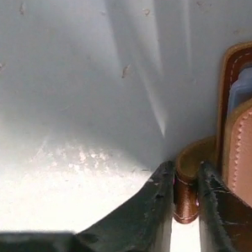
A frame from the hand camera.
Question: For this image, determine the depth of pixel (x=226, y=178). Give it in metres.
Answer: It's about 0.139 m away.

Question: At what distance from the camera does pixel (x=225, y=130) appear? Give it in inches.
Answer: I'd estimate 5.0 in.

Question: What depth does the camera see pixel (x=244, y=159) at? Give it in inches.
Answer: 5.3 in, roughly.

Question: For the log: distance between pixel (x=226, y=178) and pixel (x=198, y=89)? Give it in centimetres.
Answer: It comes to 3.8 cm.

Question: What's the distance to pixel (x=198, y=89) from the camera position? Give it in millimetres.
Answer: Roughly 129 mm.

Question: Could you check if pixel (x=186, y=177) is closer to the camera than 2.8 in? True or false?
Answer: False.

